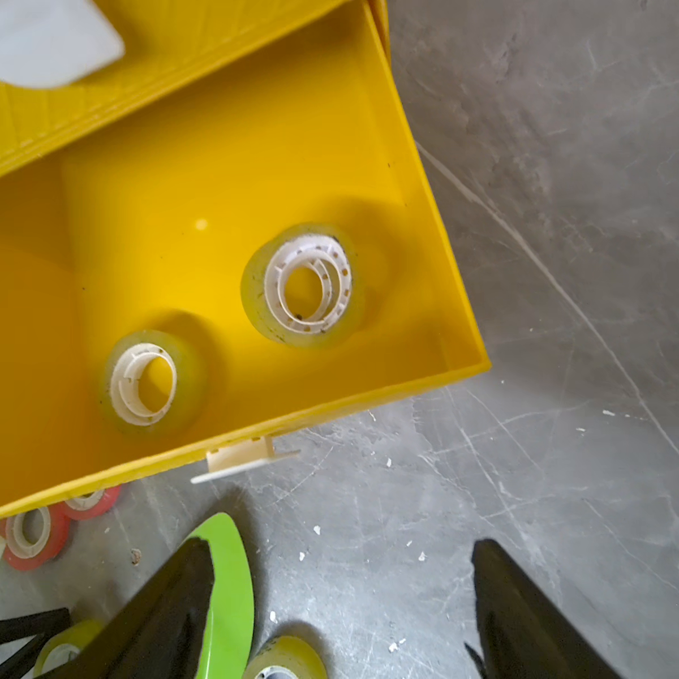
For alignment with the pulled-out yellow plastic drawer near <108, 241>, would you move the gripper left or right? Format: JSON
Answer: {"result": "left"}
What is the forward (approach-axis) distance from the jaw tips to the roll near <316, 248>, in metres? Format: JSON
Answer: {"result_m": 0.095}
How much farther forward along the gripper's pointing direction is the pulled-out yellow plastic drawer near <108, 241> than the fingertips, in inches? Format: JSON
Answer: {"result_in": 5.7}
